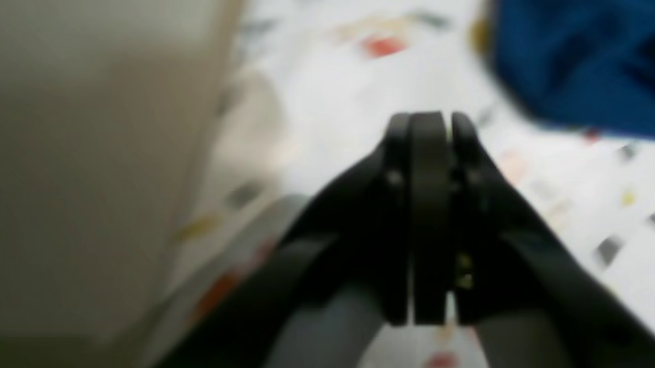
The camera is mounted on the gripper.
* **distance between the surface at (628, 177) and the surface at (503, 25) (inches):** 3.0
* **camera range to the surface at (15, 362) (inches):** 7.1
* **the surface at (249, 22) range from camera (inches):** 6.9
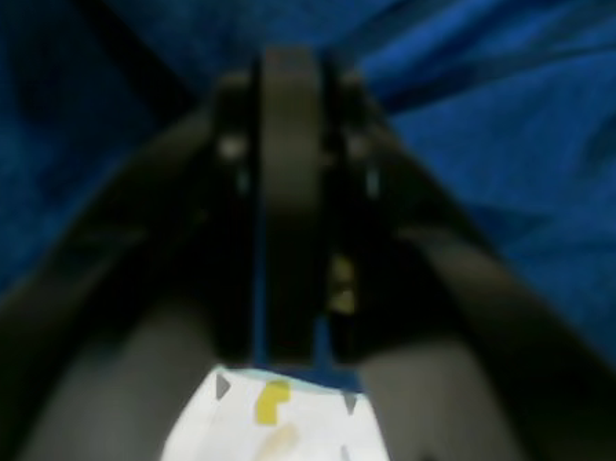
* **distance between the surface at (70, 299) and the surface at (124, 395) (inches):** 0.5
* **camera range to the surface at (331, 106) (inches):** 4.0
* **the surface at (529, 127) range from camera (inches):** 9.5
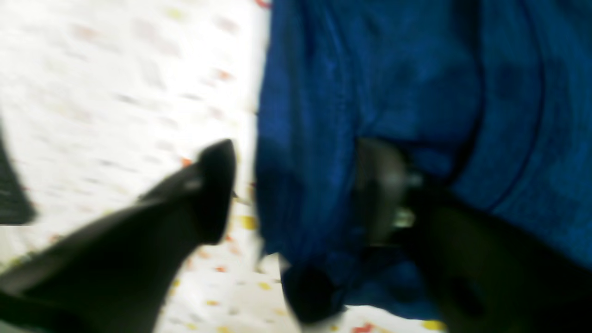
* **distance between the surface at (87, 183) and the surface at (80, 189) (inches):** 0.6
* **camera range to the surface at (80, 189) (inches):** 9.2
* **the surface at (12, 163) range from camera (inches):** 10.3
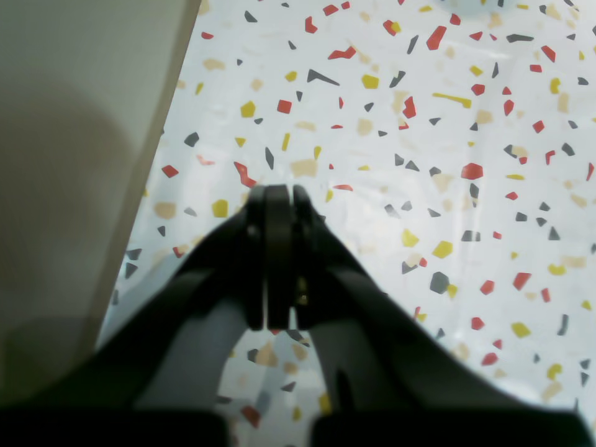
* **distance between the surface at (257, 74) and the surface at (544, 103) (inches):** 8.3
* **camera range to the surface at (110, 170) (inches):** 8.5
* **the surface at (276, 29) range from camera (inches):** 9.7
